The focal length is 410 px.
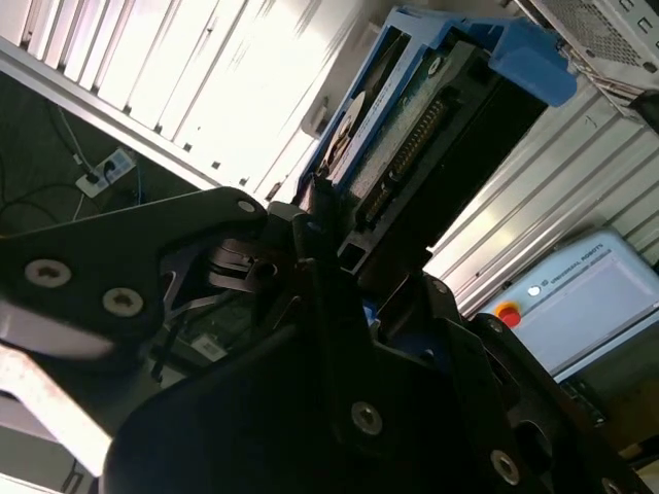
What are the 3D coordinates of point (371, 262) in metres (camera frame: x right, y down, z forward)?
(0.013, 0.005, 0.121)

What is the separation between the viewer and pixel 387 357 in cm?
8.7

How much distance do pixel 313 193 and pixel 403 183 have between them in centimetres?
4.0

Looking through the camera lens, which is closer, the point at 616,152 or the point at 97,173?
the point at 616,152

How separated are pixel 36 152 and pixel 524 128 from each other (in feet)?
5.54

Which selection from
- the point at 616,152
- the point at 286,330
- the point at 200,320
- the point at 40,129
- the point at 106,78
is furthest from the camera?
the point at 200,320

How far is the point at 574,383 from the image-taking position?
78.27 inches

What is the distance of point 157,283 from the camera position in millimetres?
75

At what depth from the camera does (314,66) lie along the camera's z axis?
0.46 m

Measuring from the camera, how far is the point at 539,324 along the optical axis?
61.6 cm

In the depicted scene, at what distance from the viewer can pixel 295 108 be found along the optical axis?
486 mm

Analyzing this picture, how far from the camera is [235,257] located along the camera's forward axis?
0.11 meters

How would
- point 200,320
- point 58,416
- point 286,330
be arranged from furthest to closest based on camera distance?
point 200,320 → point 286,330 → point 58,416

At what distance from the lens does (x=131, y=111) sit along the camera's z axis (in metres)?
0.49

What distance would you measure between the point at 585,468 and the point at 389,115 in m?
0.11

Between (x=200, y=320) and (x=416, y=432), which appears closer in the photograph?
(x=416, y=432)

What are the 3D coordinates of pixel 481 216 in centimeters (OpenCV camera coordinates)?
(21.1, -3.9, 56.0)

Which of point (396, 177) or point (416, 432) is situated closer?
point (416, 432)

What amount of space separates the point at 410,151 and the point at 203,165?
46.0 centimetres

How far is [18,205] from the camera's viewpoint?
1496 millimetres

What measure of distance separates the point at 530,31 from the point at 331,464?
0.10 meters

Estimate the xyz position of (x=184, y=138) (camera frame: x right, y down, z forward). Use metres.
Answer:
(-0.178, -0.133, 0.508)

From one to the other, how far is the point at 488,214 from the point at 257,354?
1.774ft
